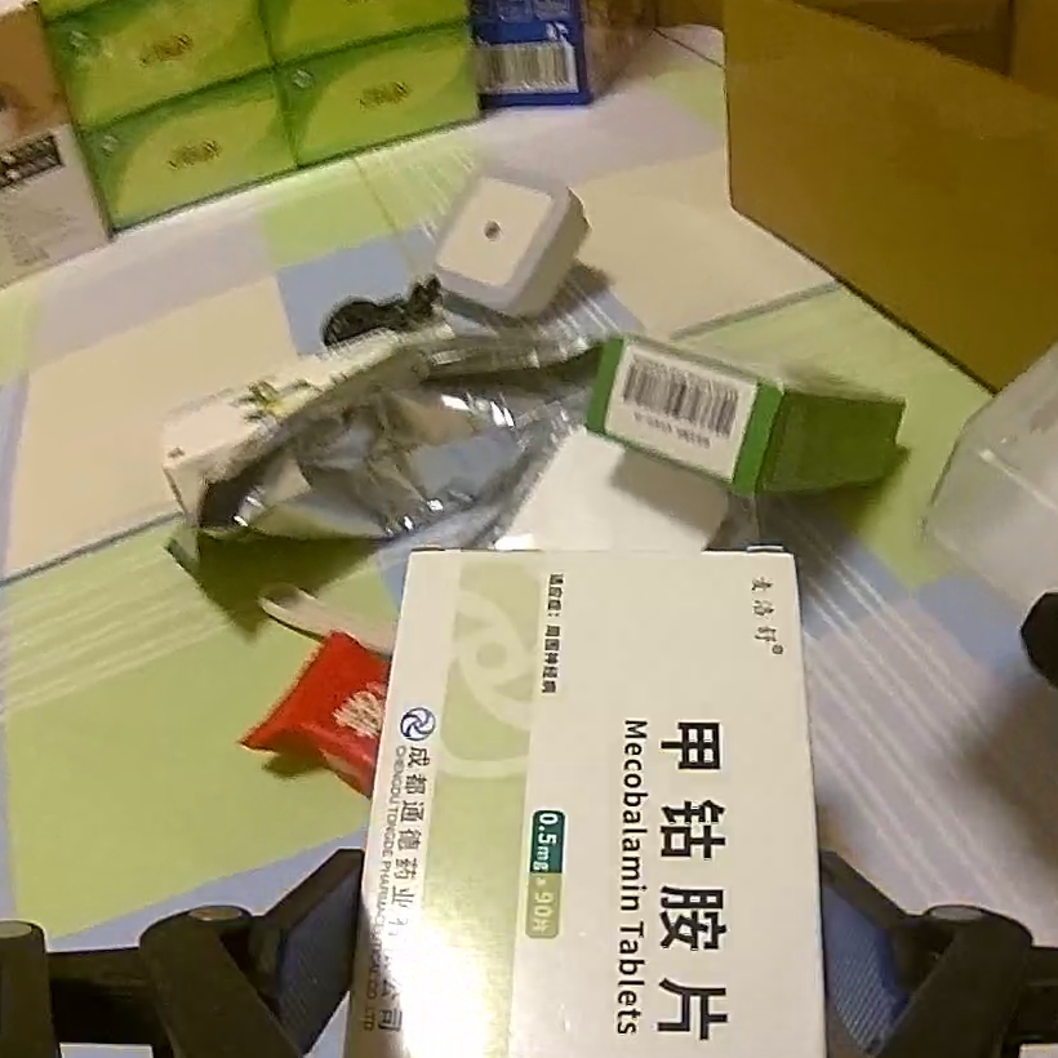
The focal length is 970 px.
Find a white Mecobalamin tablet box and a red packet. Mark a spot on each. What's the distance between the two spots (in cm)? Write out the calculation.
White Mecobalamin tablet box: at (609, 796), depth ≈ 14.3 cm
Red packet: at (332, 712), depth ≈ 25.3 cm
Difference in the image plane ≈ 7.2 cm
Depth difference = 25.3 - 14.3 = 11.0 cm
Distance = sqrt(difference in the image plane^2 + depth difference^2) = sqrt(7.2^2 + 11.0^2) = 13.1 cm
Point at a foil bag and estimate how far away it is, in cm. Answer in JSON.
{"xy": [377, 448], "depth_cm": 31.5}
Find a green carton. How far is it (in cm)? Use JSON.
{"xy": [738, 422], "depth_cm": 23.7}
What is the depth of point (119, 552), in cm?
33.9
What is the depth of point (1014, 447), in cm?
15.4
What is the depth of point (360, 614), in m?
0.307
